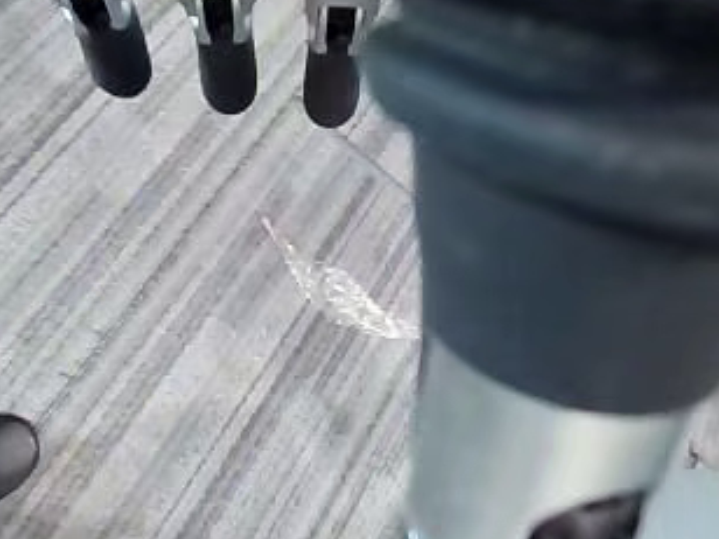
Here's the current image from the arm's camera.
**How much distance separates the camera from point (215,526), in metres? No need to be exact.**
0.57 m

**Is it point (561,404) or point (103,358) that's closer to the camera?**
Point (561,404)

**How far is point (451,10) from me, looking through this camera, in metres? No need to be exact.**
0.05 m

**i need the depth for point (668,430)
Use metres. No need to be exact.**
0.07 m

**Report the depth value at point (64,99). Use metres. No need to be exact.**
0.58 m

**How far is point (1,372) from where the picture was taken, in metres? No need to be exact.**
0.52 m

